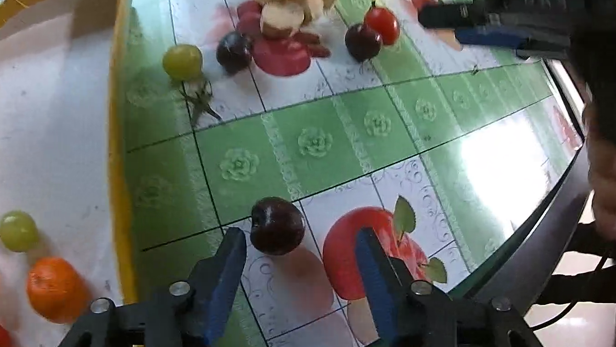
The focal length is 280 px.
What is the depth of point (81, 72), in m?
0.149
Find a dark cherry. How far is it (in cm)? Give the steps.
Pixel: (279, 228)
Opposite edges: (276, 255), (279, 197)
Span in pixels = sqrt((279 - 276)^2 + (255 - 197)^2) = 58 px
True span ≈ 2.9 cm
Distance from the camera = focal length * true span / span in pixels = 280 * 2.9 / 58 = 14.0 cm
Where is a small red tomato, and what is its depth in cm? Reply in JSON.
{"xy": [378, 19], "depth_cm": 19.9}
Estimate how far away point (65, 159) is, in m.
0.131
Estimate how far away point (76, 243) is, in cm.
11.8
